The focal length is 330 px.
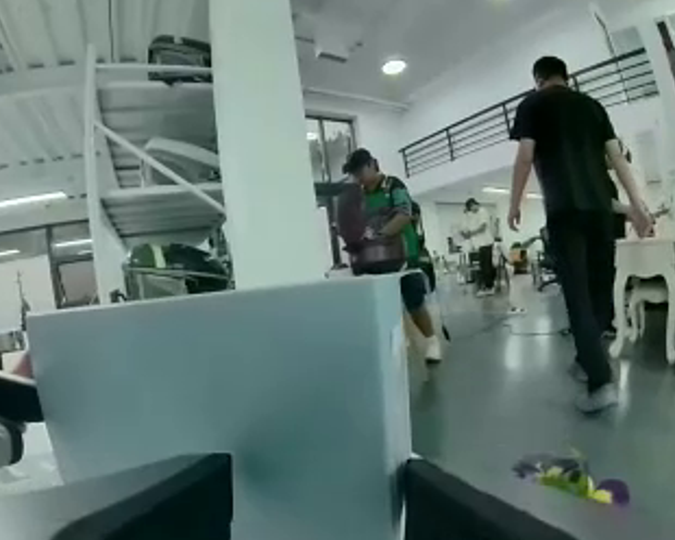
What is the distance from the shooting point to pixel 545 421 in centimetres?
134.7

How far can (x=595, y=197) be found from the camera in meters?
1.47

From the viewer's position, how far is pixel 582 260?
1504mm

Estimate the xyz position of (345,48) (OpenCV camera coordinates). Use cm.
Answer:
(18.4, -424.5, 577.1)

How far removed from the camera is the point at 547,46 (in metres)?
4.88

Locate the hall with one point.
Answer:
(575, 212)

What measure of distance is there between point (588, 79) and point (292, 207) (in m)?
6.23

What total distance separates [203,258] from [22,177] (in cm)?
427.6

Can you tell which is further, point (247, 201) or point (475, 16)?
point (475, 16)

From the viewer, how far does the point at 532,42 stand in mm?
5077

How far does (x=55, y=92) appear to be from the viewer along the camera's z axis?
1901 mm

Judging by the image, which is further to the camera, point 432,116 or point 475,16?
point 432,116

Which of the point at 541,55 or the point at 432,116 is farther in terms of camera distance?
the point at 432,116

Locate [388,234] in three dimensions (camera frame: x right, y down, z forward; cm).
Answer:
(27.1, -19.2, 174.2)

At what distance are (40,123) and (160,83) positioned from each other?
2.81 meters

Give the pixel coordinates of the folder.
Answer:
[251, 453]

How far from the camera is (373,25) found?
544.4 cm

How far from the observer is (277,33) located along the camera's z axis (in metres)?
1.03

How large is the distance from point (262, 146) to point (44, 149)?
155.29 inches
